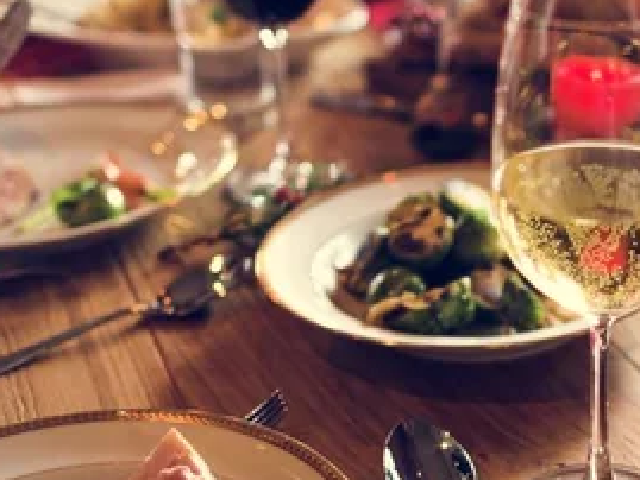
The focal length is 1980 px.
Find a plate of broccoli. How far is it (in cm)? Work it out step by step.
Location: (410, 269)
Edges: (270, 234), (584, 321)
Apparent size = √((584 − 270)² + (321 − 234)²) = 326 px
Actual size ≈ 15.7 cm
Depth = focal length × actual size ÷ apparent size = 1980 × 15.7 ÷ 326 = 95.4 cm
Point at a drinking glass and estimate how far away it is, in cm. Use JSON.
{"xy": [603, 226], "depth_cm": 76.6}
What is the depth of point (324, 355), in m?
0.929
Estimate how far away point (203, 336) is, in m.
0.955
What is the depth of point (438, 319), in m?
0.904
